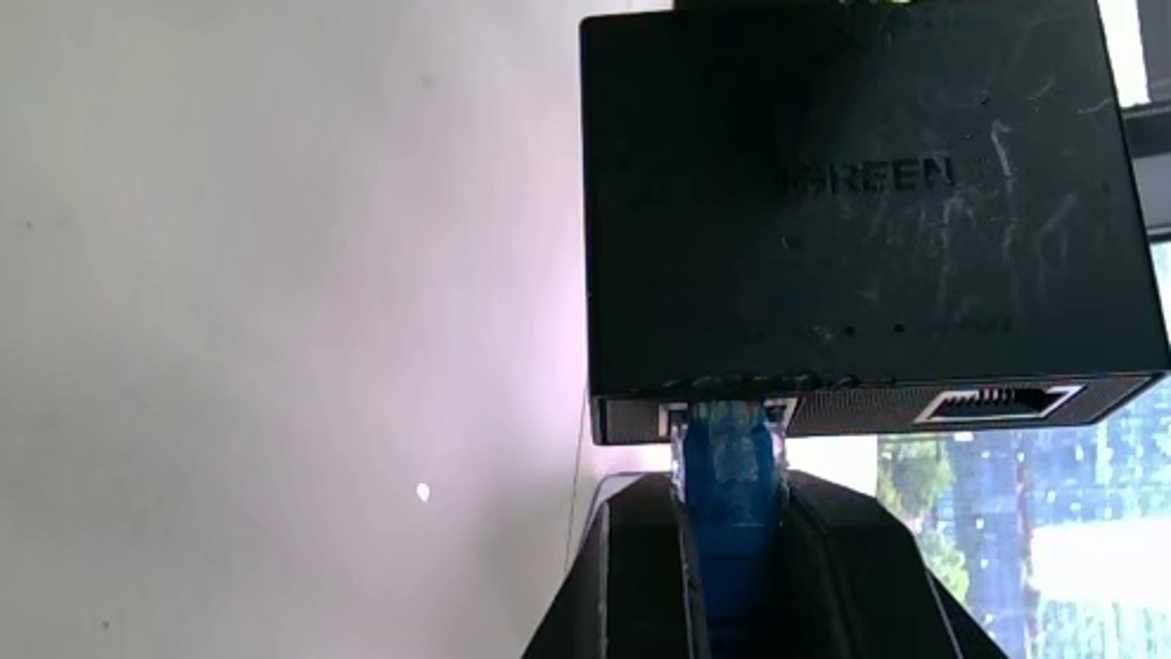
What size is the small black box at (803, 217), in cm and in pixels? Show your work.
Physical size ≈ 5.1 cm
Edges: (585, 227), (1137, 202)
Size in pixels = √((1137 − 585)² + (227 − 202)²) = 553 px
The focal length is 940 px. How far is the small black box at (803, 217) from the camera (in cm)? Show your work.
Depth = focal length × physical size ÷ size in pixels = 940 × 5.1 ÷ 553 = 8.7 cm
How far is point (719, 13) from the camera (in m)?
0.096
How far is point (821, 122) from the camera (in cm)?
8.9
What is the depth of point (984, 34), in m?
0.092
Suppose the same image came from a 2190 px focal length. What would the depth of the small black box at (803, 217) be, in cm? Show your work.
Depth = focal length × physical size ÷ size in pixels = 2190 × 5.1 ÷ 553 = 20.2 cm
